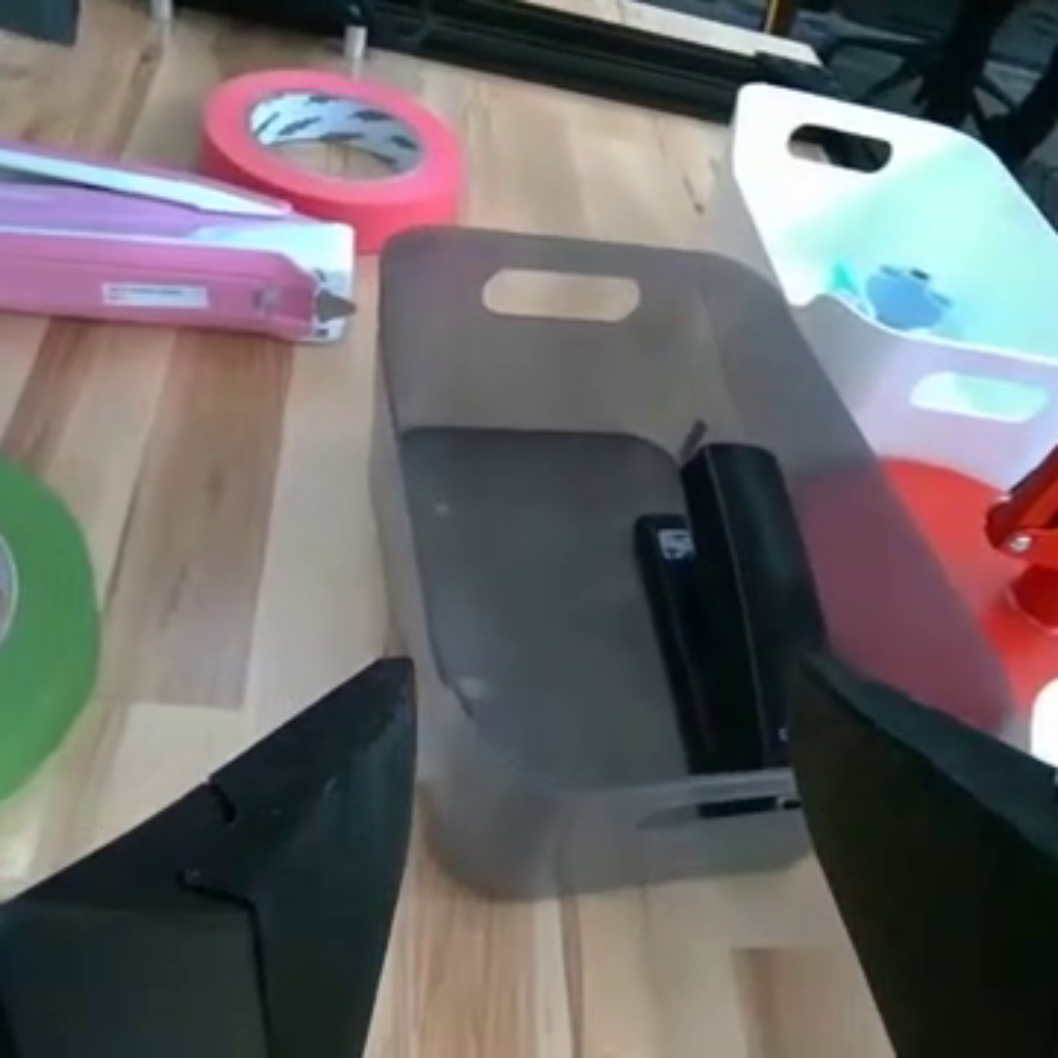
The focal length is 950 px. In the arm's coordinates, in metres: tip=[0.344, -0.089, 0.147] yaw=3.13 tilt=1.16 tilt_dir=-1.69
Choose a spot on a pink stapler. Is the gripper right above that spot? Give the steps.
Pink stapler: pixel (127, 265)
Going straight down, the gripper lands: below the picture
Error right in the picture ~ -0.130 m
Error up in the picture ~ 0.243 m
Picture right, in the arm's axes = (cos(yaw), sin(yaw)) = (cos(3.13), sin(3.13)) = (-1.000, 0.012)
Picture up, in the arm's axes = (-sin(yaw), cos(yaw)) = (-0.012, -1.000)
Move = error right * picture right + error up * picture up = -0.130 * (-1.000, 0.012) + 0.243 * (-0.012, -1.000) = (0.127, -0.245) m
New position = tip + move = (0.344, -0.089) + (0.127, -0.245) = (0.471, -0.334) m
Distance to move = sqrt(0.127**2 + (-0.245)**2) = 0.276 m
Lined up (within 0.02 m)? 0.276 >= 0.02, so no
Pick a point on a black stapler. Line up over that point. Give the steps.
Black stapler: pixel (730, 633)
Going straight down, the gripper lands: below the picture
Error right in the picture ~ 0.079 m
Error up in the picture ~ 0.112 m
Picture right, in the arm's axes = (cos(yaw), sin(yaw)) = (cos(3.13), sin(3.13)) = (-1.000, 0.012)
Picture up, in the arm's axes = (-sin(yaw), cos(yaw)) = (-0.012, -1.000)
Move = error right * picture right + error up * picture up = 0.079 * (-1.000, 0.012) + 0.112 * (-0.012, -1.000) = (-0.080, -0.111) m
New position = tip + move = (0.344, -0.089) + (-0.080, -0.111) = (0.264, -0.200) m
Distance to move = sqrt((-0.080)**2 + (-0.111)**2) = 0.137 m
Lined up before moving (within 0.02 m)? 0.137 >= 0.02, so no
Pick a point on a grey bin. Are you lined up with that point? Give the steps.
Grey bin: pixel (568, 383)
Going straight down, the gripper lands: below the picture
Error right in the picture ~ 0.034 m
Error up in the picture ~ 0.229 m
Picture right, in the arm's axes = (cos(yaw), sin(yaw)) = (cos(3.13), sin(3.13)) = (-1.000, 0.012)
Picture up, in the arm's axes = (-sin(yaw), cos(yaw)) = (-0.012, -1.000)
Move = error right * picture right + error up * picture up = 0.034 * (-1.000, 0.012) + 0.229 * (-0.012, -1.000) = (-0.037, -0.229) m
New position = tip + move = (0.344, -0.089) + (-0.037, -0.229) = (0.307, -0.318) m
Distance to move = sqrt((-0.037)**2 + (-0.229)**2) = 0.232 m
Lined up (within 0.02 m)? 0.232 >= 0.02, so no
